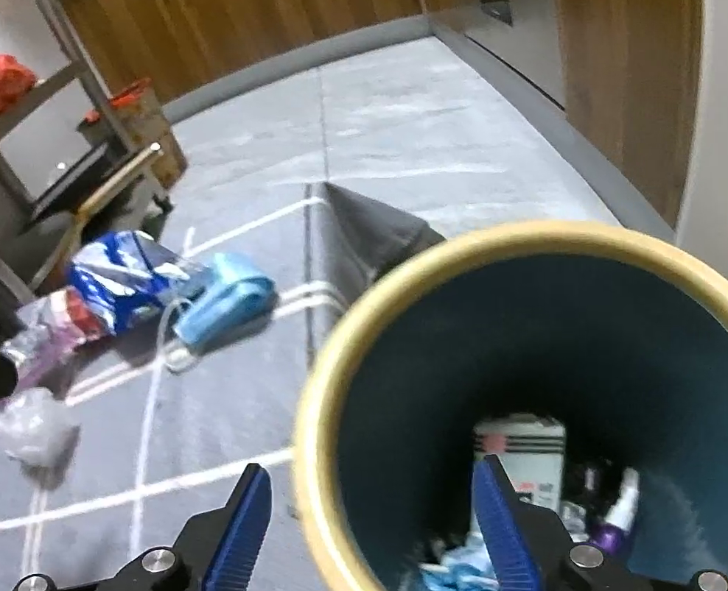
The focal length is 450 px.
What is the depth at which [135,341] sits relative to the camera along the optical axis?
1.199 feet

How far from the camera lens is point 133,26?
4.297 ft

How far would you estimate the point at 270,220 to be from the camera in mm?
415

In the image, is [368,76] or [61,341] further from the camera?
[368,76]

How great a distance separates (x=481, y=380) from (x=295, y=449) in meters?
0.17

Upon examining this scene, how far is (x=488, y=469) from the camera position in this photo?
10.5 cm

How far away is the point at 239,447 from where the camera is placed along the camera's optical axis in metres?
0.26

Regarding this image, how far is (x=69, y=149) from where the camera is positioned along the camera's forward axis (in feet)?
3.60

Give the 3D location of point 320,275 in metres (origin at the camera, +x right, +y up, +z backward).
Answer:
(-0.032, 0.015, -0.338)

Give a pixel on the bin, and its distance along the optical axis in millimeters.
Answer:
[693,412], 231 millimeters

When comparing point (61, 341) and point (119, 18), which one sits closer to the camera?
point (61, 341)

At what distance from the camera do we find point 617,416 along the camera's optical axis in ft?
1.00

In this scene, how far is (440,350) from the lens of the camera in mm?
292

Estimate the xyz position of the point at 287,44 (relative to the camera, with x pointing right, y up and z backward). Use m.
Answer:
(-0.282, 0.941, -1.485)

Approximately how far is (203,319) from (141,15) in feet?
5.28

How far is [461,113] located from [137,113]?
2.626 feet

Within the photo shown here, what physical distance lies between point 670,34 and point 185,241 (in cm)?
54.0

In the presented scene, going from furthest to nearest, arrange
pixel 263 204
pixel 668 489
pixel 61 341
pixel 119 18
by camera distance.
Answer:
1. pixel 119 18
2. pixel 263 204
3. pixel 61 341
4. pixel 668 489
